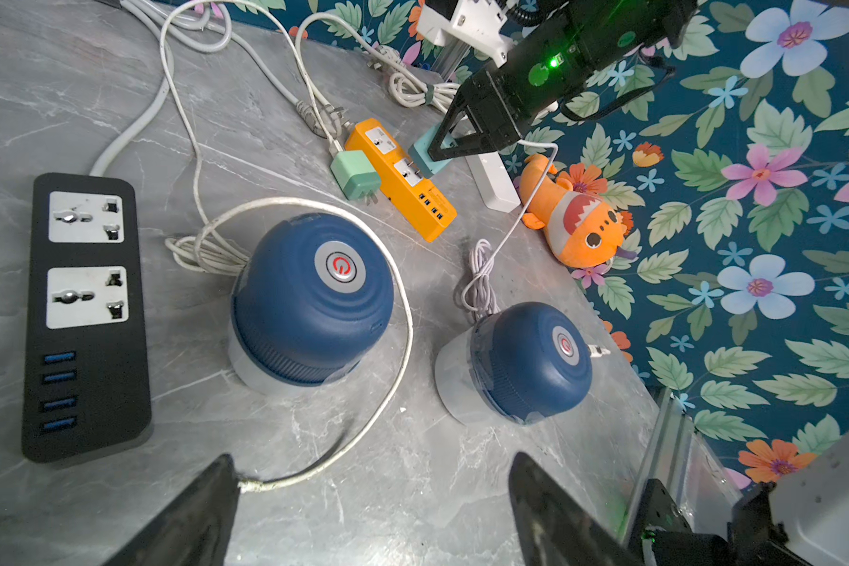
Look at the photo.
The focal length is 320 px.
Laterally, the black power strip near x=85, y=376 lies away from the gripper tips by one hundred fifty millimetres to the left.
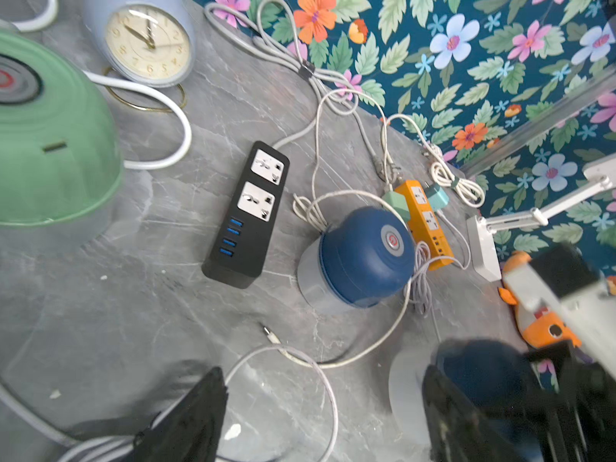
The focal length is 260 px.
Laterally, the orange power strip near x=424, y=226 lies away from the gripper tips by one hundred sixty-eight millimetres to the right.
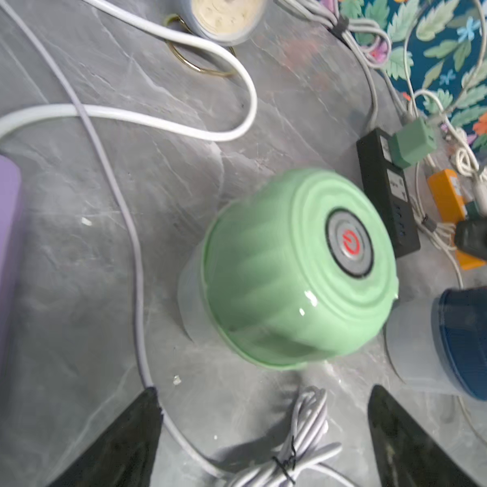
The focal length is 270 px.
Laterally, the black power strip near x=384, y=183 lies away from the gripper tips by one hundred thirty-eight millimetres to the right.
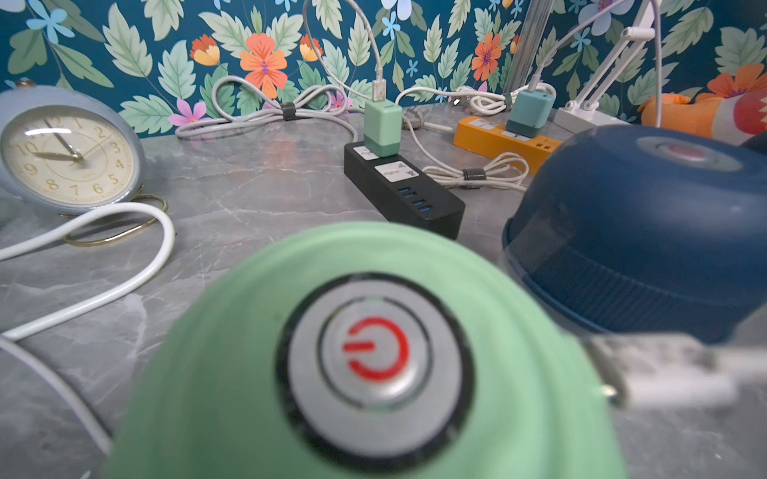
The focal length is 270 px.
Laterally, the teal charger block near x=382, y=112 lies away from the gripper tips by eleven millimetres to the right.
